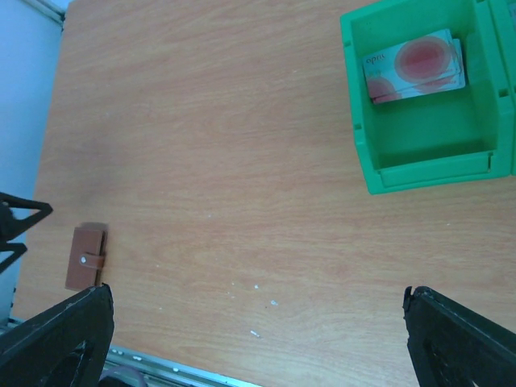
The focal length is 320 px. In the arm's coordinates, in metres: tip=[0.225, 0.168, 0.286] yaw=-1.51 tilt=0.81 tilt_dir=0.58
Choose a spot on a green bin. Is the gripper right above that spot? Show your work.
Green bin: at (448, 136)
Where the gripper would land: (377, 276)
Offset right in the image ≈ 0.082 m
Offset up in the image ≈ 0.142 m
Image right, in the arm's axes = (cos(yaw), sin(yaw)) = (cos(-1.51), sin(-1.51)) = (0.061, -0.998)
Image up, in the arm's axes = (-sin(yaw), cos(yaw)) = (0.998, 0.061)
Move = offset right × image right + offset up × image up = 0.082 × (0.061, -0.998) + 0.142 × (0.998, 0.061) = (0.147, -0.073) m
New position = tip + move = (0.225, 0.168) + (0.147, -0.073) = (0.372, 0.095) m
Length of the move = √(0.147² + (-0.073)²) = 0.164 m
Lined up (within 0.02 m)? 0.164 ≥ 0.02, so no
